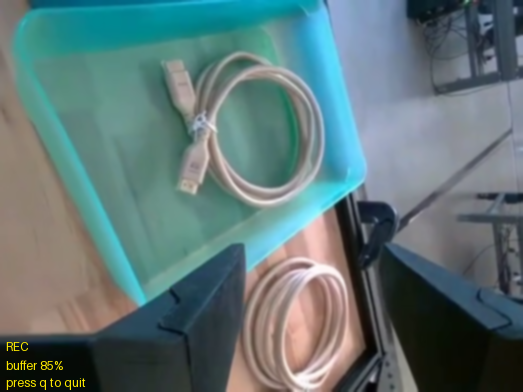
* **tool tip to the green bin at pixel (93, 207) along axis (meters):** 0.08
